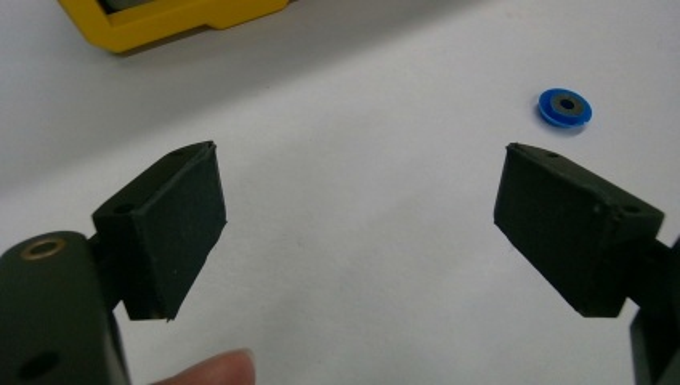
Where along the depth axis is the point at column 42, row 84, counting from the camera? 8.4 inches
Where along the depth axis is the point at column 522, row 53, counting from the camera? 9.2 inches
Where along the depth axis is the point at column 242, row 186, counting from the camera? 7.1 inches
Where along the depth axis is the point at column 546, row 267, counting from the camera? 3.3 inches
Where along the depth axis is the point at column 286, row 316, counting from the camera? 5.8 inches
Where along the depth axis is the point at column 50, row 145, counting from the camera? 7.5 inches
